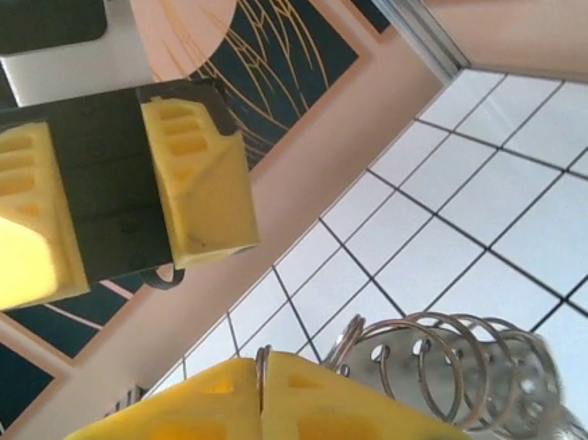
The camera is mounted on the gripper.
1. Give me the depth of the spot at (408, 310).
539 mm
2. Quick one: the spot at (232, 374) nearer the lens than the spot at (303, 141)? (Y/N)
Y
3. is the spot at (584, 37) nearer to camera compared to the spot at (24, 392)
(Y/N)
Y
4. Is the spot at (62, 310) less than 2000 mm out from the lens? (Y/N)
Y
5. I'd like to know the distance between the spot at (584, 37) and the spot at (408, 310).
325 mm
6. Estimate how far from the lens the spot at (190, 189) is.
127 mm
